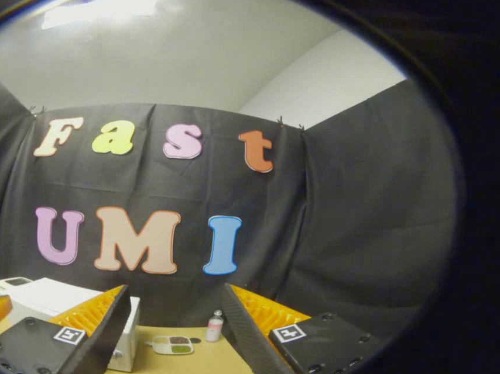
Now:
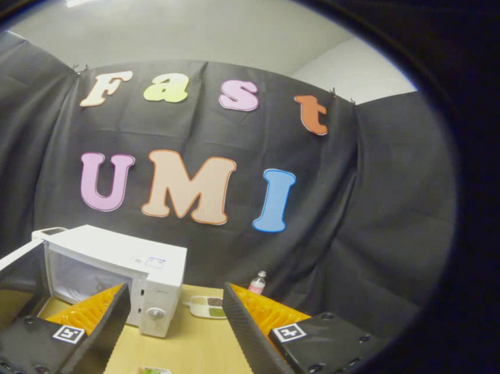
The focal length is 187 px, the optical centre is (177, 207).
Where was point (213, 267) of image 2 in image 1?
[170, 311]
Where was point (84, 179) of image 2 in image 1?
[39, 233]
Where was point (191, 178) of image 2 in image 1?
[137, 233]
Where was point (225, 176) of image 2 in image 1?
[170, 229]
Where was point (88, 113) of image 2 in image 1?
[41, 163]
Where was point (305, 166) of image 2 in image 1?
[252, 206]
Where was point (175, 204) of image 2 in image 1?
[125, 258]
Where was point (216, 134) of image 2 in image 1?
[160, 186]
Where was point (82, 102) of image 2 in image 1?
[35, 151]
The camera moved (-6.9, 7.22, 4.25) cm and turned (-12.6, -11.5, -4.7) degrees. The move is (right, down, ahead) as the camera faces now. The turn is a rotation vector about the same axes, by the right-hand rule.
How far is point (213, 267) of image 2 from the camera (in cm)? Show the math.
Same point in image 1: (170, 311)
Lens distortion: too large to triangulate
Depth ≈ 78.2 cm
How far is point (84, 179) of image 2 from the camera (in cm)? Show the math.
Same point in image 1: (39, 233)
Lens distortion: too large to triangulate
Depth ≈ 81.5 cm
